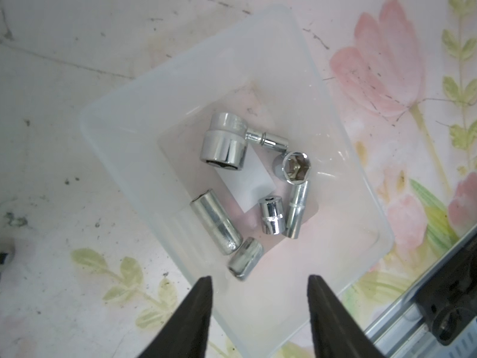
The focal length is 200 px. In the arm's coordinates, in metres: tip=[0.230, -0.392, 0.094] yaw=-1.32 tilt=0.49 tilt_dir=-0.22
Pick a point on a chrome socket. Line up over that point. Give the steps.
Chrome socket: pixel (248, 255)
Where the gripper would land: (240, 241)
Gap right in the image ≈ 0.006 m
Gap up in the image ≈ -0.010 m
Image right, in the arm's axes = (cos(yaw), sin(yaw)) = (cos(-1.32), sin(-1.32)) = (0.248, -0.969)
Image up, in the arm's axes = (-sin(yaw), cos(yaw)) = (0.969, 0.248)
Move = gap right · image right + gap up · image up = 0.006 · (0.248, -0.969) + (-0.010) · (0.969, 0.248) = (-0.008, -0.008) m
Target = tip + move = (0.230, -0.392) + (-0.008, -0.008) = (0.222, -0.400) m
Distance to move = √((-0.008)² + (-0.008)²) = 0.011 m
Lined up to begin with (within 0.02 m)? 0.011 < 0.02, so yes
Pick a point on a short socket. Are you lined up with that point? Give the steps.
Short socket: pixel (270, 204)
Where the gripper would land: (240, 241)
Gap right in the image ≈ 0.024 m
Gap up in the image ≈ 0.026 m
Image right, in the arm's axes = (cos(yaw), sin(yaw)) = (cos(-1.32), sin(-1.32)) = (0.248, -0.969)
Image up, in the arm's axes = (-sin(yaw), cos(yaw)) = (0.969, 0.248)
Move = gap right · image right + gap up · image up = 0.024 · (0.248, -0.969) + 0.026 · (0.969, 0.248) = (0.031, -0.017) m
Target = tip + move = (0.230, -0.392) + (0.031, -0.017) = (0.261, -0.409) m
Distance to move = √(0.031² + (-0.017)²) = 0.035 m
Lined up (within 0.02 m)? 0.035 ≥ 0.02, so no
